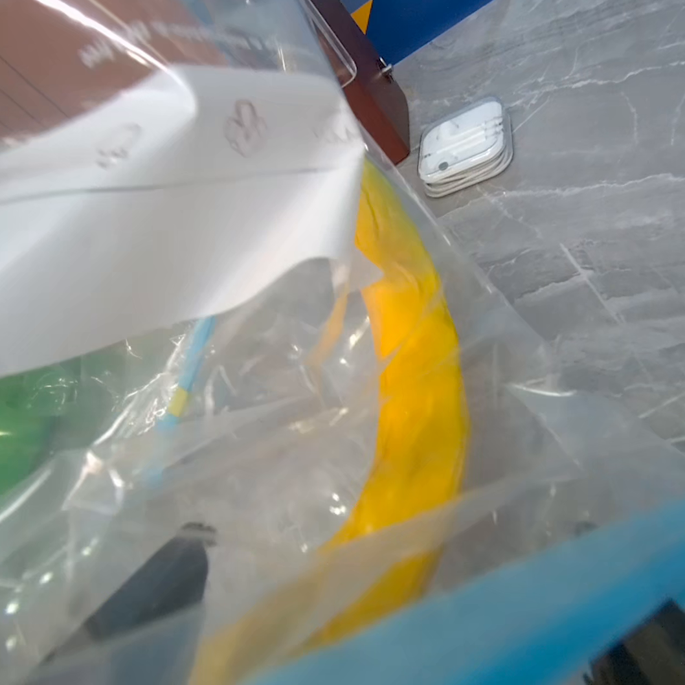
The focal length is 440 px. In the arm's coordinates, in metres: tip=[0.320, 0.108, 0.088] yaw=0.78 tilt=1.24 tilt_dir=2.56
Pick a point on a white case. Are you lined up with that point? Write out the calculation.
White case: at (465, 145)
Spot straight below the gripper: (513, 606)
Gap right in the picture ≈ 0.016 m (as if seen from straight overhead; perspective puts the point's pixel left of the landing spot)
Gap up in the picture ≈ 0.236 m
Picture right, in the arm's axes = (cos(yaw), sin(yaw)) = (cos(0.78), sin(0.78)) = (0.711, 0.703)
Picture up, in the arm's axes = (-sin(yaw), cos(yaw)) = (-0.703, 0.711)
Move = gap right × picture right + gap up × picture up = 0.016 × (0.711, 0.703) + 0.236 × (-0.703, 0.711) = (-0.155, 0.179) m
Target = tip + move = (0.320, 0.108) + (-0.155, 0.179) = (0.165, 0.287) m
Distance to move = √((-0.155)² + 0.179²) = 0.237 m
Lined up (within 0.02 m)? 0.237 ≥ 0.02, so no
